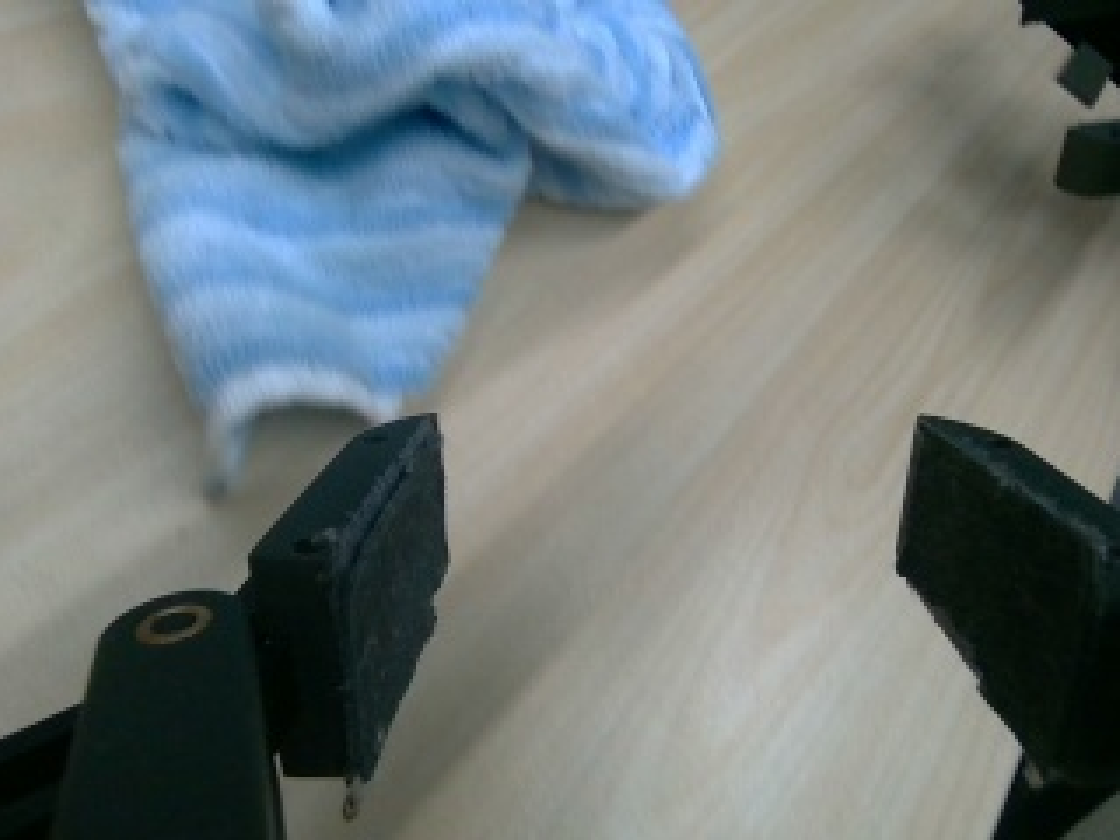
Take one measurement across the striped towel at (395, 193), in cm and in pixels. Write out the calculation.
Real size: about 14.0 cm
Edges: (136, 248), (712, 128)
Size in pixels = sqrt((712 - 136)^2 + (248 - 128)^2) = 588 px
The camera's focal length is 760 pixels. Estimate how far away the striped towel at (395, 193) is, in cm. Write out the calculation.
Depth = focal length * real size / size in pixels = 760 * 14.0 / 588 = 18.1 cm
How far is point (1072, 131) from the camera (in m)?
0.22
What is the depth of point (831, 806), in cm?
16.2
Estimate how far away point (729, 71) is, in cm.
26.5
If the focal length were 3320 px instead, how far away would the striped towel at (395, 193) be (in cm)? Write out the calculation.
Depth = focal length * real size / size in pixels = 3320 * 14.0 / 588 = 79.0 cm
